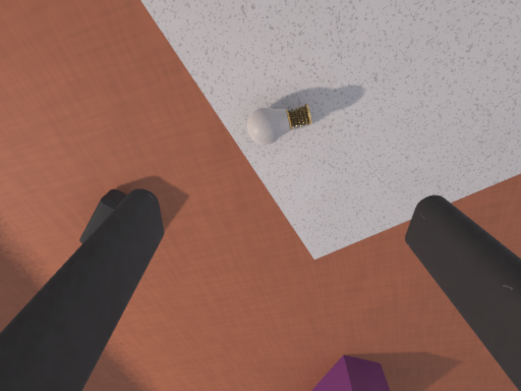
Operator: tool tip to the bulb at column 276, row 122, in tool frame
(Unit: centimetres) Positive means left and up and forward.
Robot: (0, 2, 7)
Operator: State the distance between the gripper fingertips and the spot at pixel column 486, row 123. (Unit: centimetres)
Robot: 15
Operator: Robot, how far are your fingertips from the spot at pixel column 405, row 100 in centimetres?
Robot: 11
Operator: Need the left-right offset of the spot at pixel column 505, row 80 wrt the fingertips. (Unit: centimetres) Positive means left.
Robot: -12
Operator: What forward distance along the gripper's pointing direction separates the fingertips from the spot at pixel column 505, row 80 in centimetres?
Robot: 8
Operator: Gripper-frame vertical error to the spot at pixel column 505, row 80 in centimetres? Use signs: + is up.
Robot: 4
